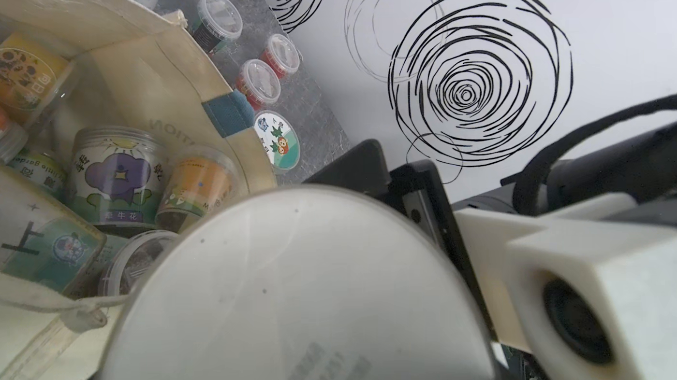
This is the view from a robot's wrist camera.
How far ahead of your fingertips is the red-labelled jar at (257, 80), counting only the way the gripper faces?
~43.2 centimeters.
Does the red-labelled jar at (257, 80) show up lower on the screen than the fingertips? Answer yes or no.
No.
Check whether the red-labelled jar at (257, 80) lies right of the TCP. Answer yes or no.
No.
